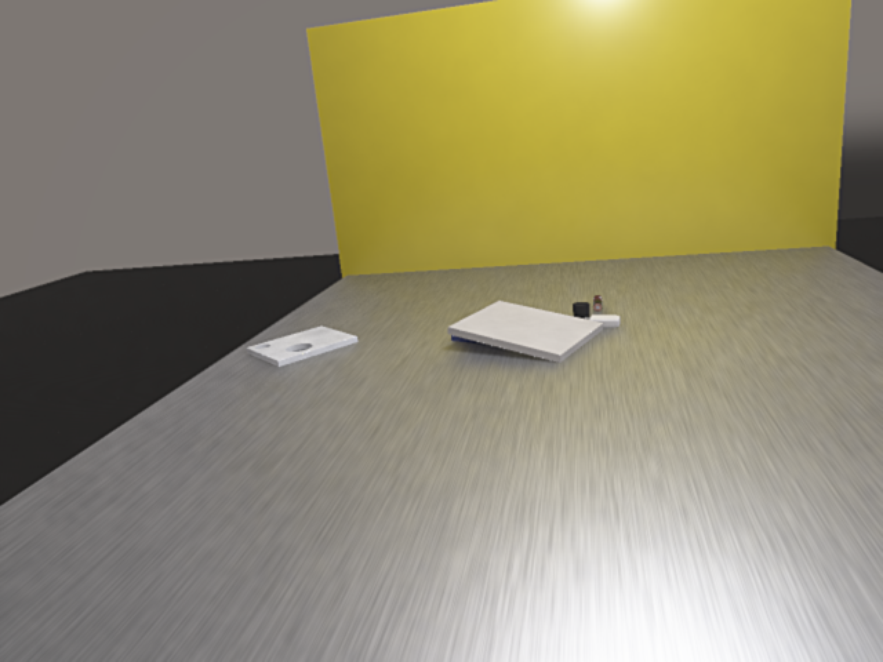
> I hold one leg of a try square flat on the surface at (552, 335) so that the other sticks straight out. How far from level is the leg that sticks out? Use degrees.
82
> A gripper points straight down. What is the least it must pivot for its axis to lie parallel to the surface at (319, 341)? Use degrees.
89
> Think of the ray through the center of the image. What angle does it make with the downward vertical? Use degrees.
74
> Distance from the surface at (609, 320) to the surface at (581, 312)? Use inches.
2
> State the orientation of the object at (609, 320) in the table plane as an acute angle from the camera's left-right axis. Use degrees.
20
